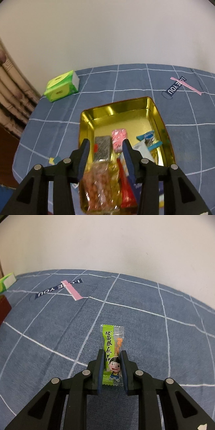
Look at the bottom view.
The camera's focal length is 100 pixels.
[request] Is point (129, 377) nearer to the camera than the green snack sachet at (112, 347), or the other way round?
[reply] point (129, 377)
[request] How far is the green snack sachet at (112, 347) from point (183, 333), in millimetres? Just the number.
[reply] 141
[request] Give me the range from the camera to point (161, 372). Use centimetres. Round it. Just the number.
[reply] 11
